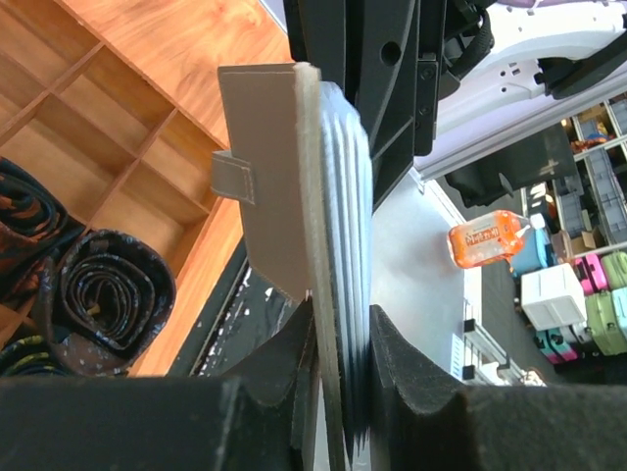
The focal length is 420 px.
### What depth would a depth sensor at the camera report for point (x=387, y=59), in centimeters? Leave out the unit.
17.4

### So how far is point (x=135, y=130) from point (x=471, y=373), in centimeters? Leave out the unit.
69.7

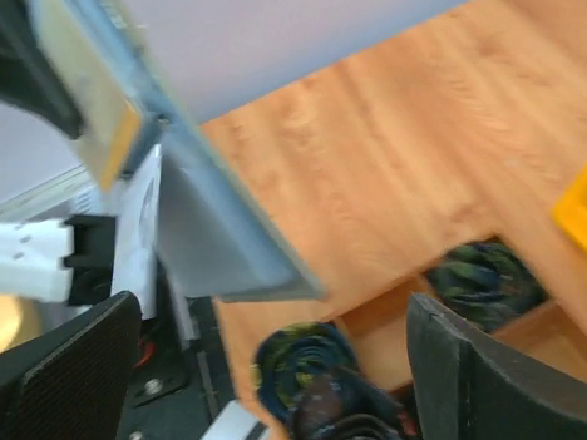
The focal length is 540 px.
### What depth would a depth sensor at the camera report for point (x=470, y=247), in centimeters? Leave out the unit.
46.2

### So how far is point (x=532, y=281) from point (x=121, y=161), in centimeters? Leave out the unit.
36.1

